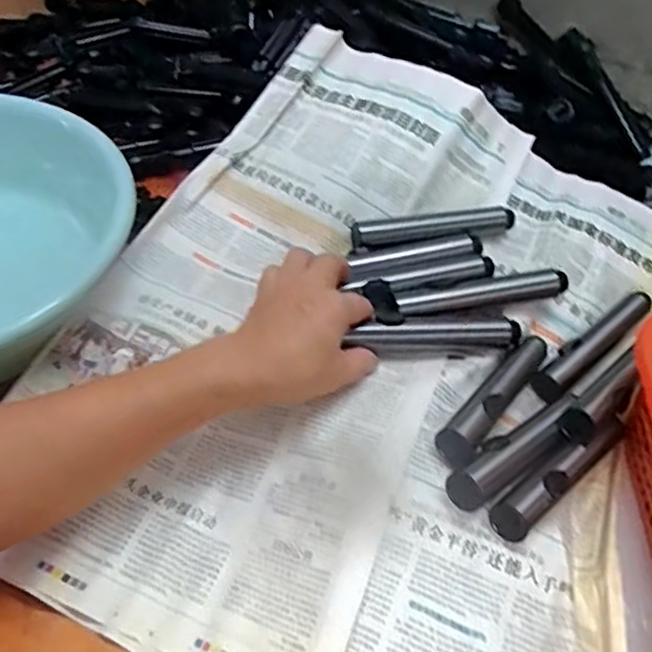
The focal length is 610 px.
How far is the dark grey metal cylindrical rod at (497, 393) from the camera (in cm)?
44.3
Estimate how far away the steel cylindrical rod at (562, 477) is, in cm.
40.4
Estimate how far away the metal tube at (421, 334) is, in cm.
47.2
